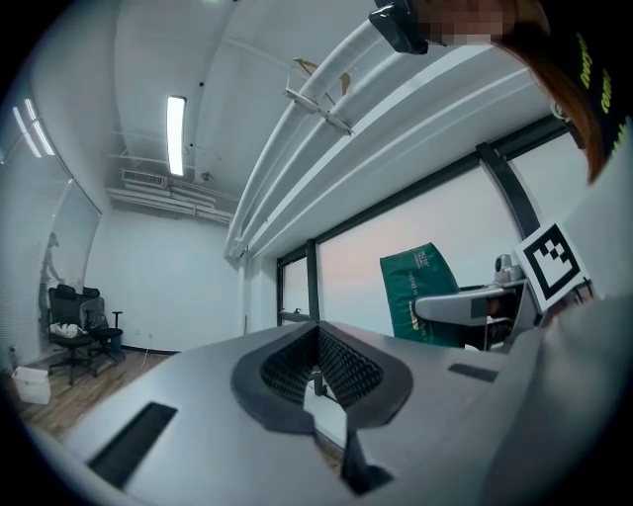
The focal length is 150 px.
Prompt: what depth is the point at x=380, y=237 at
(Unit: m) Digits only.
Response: 1.13

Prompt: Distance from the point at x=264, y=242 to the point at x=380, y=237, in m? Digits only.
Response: 1.79

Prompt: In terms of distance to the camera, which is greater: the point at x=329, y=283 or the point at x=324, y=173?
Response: point at x=329, y=283

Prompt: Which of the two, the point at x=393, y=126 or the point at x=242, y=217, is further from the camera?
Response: point at x=242, y=217

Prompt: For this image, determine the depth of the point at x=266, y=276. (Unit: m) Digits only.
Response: 2.22

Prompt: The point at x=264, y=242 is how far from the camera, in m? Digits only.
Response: 2.31

